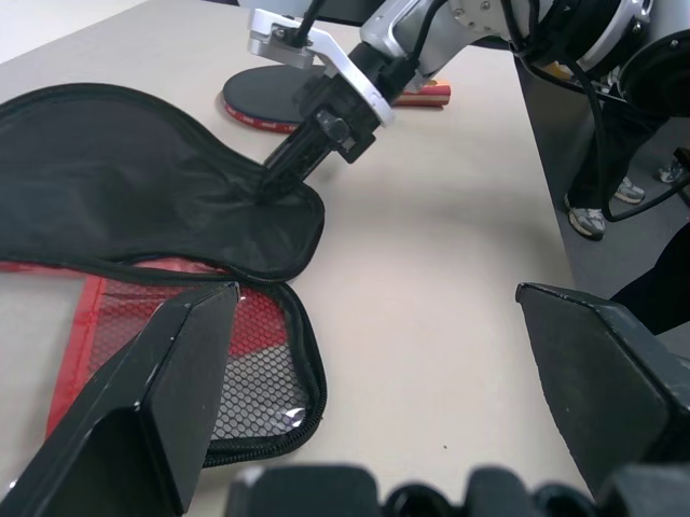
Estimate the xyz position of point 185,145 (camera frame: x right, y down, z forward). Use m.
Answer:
(-0.127, -0.095, 0.333)

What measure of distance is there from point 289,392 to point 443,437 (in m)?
0.080

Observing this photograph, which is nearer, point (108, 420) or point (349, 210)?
point (108, 420)

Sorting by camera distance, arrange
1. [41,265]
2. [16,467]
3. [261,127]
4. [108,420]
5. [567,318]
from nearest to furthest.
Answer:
[108,420] → [567,318] → [16,467] → [41,265] → [261,127]

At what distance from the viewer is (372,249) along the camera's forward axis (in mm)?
301

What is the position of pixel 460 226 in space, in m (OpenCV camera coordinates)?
(0.089, -0.030, 0.329)

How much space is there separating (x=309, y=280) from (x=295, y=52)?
0.470 ft

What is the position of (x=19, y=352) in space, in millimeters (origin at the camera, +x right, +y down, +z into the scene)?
(-170, 46, 217)

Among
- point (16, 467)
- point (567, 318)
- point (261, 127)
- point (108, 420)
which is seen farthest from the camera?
point (261, 127)

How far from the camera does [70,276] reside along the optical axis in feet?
0.834

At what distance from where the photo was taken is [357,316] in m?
0.257

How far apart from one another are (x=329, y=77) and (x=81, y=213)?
0.185 m

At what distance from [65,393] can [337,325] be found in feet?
0.461

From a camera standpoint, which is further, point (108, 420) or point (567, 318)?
point (567, 318)

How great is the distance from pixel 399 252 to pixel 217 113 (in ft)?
0.838

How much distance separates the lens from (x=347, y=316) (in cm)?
25.7

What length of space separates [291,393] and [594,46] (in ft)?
0.906

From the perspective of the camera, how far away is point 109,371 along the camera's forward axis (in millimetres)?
63

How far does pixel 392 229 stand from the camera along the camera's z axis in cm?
31.7

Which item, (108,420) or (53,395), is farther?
(53,395)

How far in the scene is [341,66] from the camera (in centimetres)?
26.2

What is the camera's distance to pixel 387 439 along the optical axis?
0.674ft

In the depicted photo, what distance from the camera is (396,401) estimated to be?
0.220m
